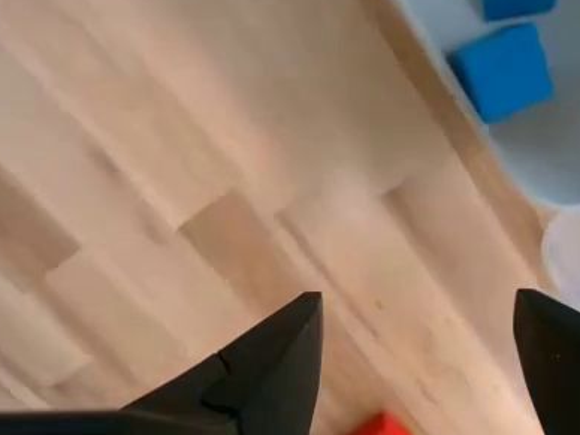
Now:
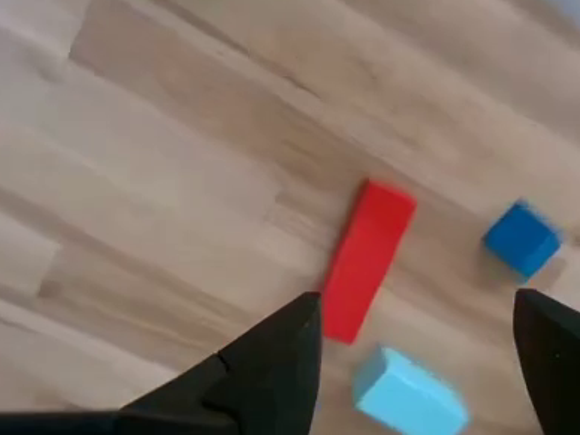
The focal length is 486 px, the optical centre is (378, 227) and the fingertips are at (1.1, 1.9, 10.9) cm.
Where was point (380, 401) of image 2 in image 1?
out of view
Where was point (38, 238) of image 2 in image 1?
[72, 346]
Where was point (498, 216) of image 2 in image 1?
out of view
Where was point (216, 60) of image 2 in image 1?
[305, 280]
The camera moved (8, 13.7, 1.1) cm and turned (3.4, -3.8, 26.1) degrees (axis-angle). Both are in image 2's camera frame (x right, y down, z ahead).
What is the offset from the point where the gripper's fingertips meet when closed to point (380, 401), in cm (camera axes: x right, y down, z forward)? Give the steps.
Same point in image 1: out of view, so can't triangulate
Depth by eye ≈ 26.6 cm
Right of the camera = (x - centre x) × depth / focal length = (380 - 378) × 26.6 / 486 = 0.1 cm
Down from the camera = (y - centre y) × depth / focal length = (401 - 227) × 26.6 / 486 = 9.5 cm
Offset = (right, down, depth) - fingertips = (0.1, 9.5, 26.6) - (1.1, 1.9, 10.9) = (-1.0, 7.6, 15.7) cm
If I closed now, would that point be between the fingertips? no
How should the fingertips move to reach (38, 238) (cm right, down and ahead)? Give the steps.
Same point in image 1: (72, 346)
Lens distortion: small
With the camera's turn undone = (72, 346) rotated by (-3.4, 3.8, -26.1) degrees = (195, 487)
Disparity in y = 487 - 238 = 249 px
Pixels from centre = 487 - 227 = 260 px
Depth = (focal length × move down - pixels from centre × move ahead) / disparity = (486 × 13.7 - 260 × 1.1) / 249 = (6658.2 - 286) / 249 = 6372.2 / 249 = 25.6 cm
Right of the camera ≈ -18.2 cm
Down from the camera ≈ 0.6 cm
Offset = (right, down, depth) - fingertips = (-18.2, 0.6, 25.6) - (1.1, 1.9, 10.9) = (-19.3, -1.3, 14.7) cm
If I closed now, would that point be between the fingertips? no
